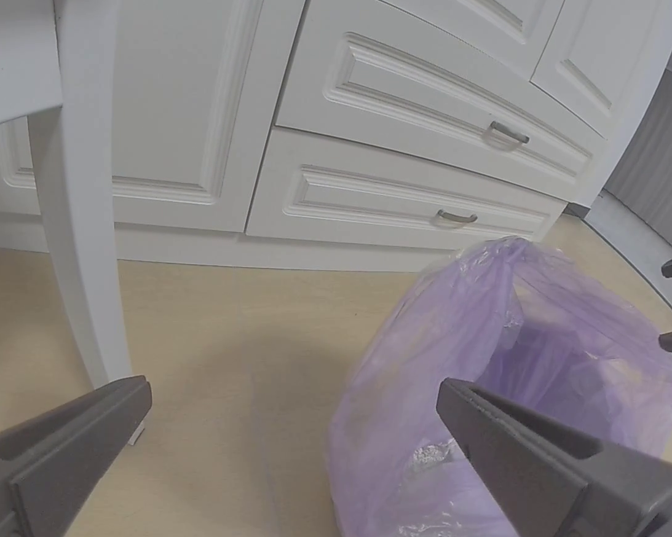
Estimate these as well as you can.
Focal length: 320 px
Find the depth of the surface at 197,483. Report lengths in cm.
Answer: 28.4 cm.
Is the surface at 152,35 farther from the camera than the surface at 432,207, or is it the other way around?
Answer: The surface at 432,207.
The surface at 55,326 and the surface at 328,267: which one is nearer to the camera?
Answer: The surface at 55,326.
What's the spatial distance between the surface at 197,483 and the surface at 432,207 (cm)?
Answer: 54.7 cm.
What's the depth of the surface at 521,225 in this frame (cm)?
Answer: 72.6 cm.
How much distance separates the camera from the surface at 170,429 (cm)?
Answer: 31.2 cm.
